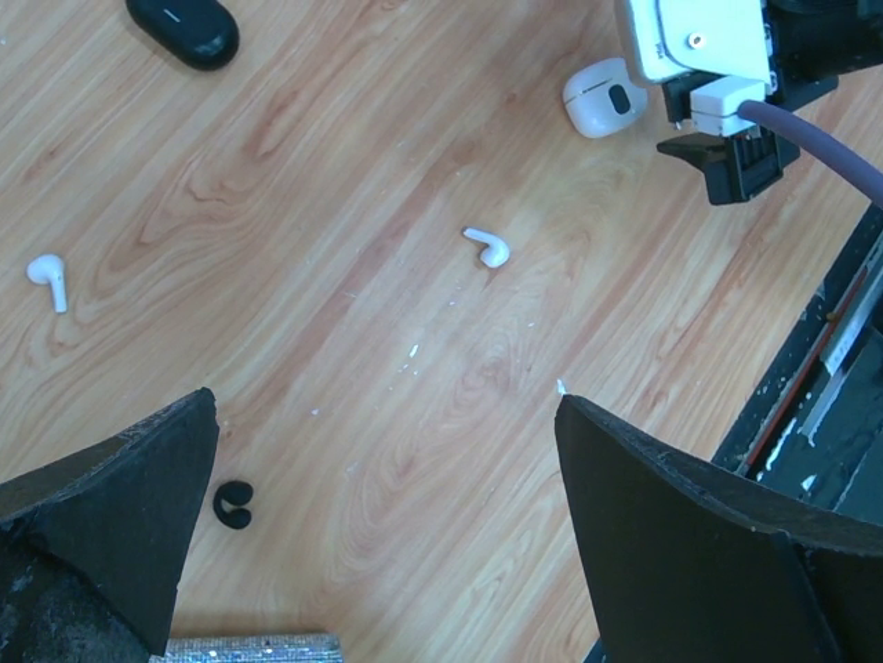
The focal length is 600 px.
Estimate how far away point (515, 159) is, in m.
0.39
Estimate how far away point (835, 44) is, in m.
0.25
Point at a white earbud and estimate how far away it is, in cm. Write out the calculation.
Pixel: (46, 270)
Opposite edges: (36, 258), (65, 294)
Apparent size = sqrt((65 - 36)**2 + (294 - 258)**2) = 46 px
Actual size ~ 2.4 cm
Distance from the camera = focal length * actual size / apparent size = 600 * 2.4 / 46 = 31.3 cm
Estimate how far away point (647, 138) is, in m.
0.41
